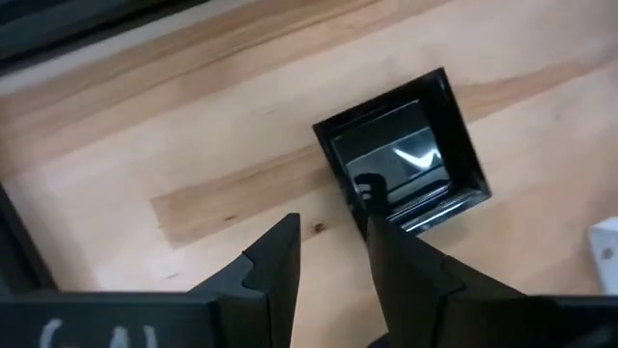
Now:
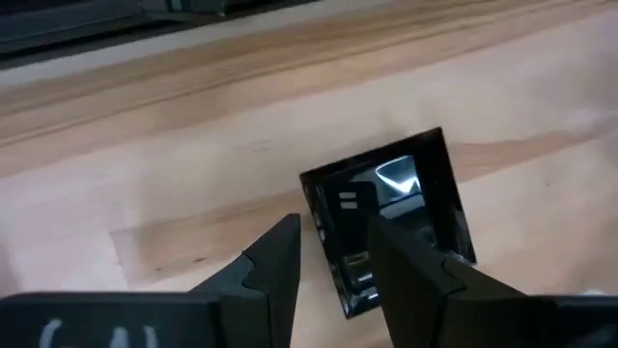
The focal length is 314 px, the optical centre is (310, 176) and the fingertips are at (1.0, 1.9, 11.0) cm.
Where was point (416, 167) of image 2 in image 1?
[424, 110]
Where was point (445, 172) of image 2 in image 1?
[454, 115]
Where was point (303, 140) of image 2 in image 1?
[313, 95]
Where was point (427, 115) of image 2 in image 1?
[431, 58]
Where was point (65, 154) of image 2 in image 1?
[101, 134]
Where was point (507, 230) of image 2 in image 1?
[522, 165]
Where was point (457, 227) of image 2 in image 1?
[472, 168]
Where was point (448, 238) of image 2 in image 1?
[463, 177]
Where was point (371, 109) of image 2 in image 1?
[375, 59]
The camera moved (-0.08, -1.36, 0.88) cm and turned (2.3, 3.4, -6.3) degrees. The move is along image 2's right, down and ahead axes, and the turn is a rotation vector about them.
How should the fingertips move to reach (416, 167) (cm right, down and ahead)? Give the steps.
Same point in image 1: (424, 110)
Lens distortion: small
With the camera's turn undone = (424, 110) rotated by (-2.3, -3.4, 6.3) degrees = (408, 136)
Shift in y = 136 - 167 = -31 px
Pixels from centre = 136 - 176 = -40 px
Depth = (focal length * move down - pixels from centre * move ahead) / shift = (314 * (-1.36) - (-40) * 0.88) / (-31) = (-427.04 - (-35.2)) / (-31) = -391.84 / (-31) = 12.6 cm
Right of the camera = (x - centre x) * depth / focal length = (416 - 310) * 12.6 / 314 = 4.3 cm
Down from the camera = (y - centre y) * depth / focal length = (167 - 176) * 12.6 / 314 = -0.4 cm
Offset = (right, down, depth) - fingertips = (4.3, -0.4, 12.6) - (1.0, 1.9, 11.0) = (3.3, -2.3, 1.6) cm
Between the fingers? no
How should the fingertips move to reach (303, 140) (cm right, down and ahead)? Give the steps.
Same point in image 1: (313, 95)
Lens distortion: small
With the camera's turn undone = (313, 95) rotated by (-2.3, -3.4, 6.3) degrees = (303, 108)
Shift in y = 108 - 140 = -32 px
Pixels from centre = 108 - 176 = -68 px
Depth = (focal length * move down - pixels from centre * move ahead) / shift = (314 * (-1.36) - (-68) * 0.88) / (-32) = (-427.04 - (-59.84)) / (-32) = -367.2 / (-32) = 11.5 cm
Right of the camera = (x - centre x) * depth / focal length = (303 - 310) * 11.5 / 314 = -0.3 cm
Down from the camera = (y - centre y) * depth / focal length = (140 - 176) * 11.5 / 314 = -1.3 cm
Offset = (right, down, depth) - fingertips = (-0.3, -1.3, 11.5) - (1.0, 1.9, 11.0) = (-1.3, -3.2, 0.5) cm
Between the fingers? no
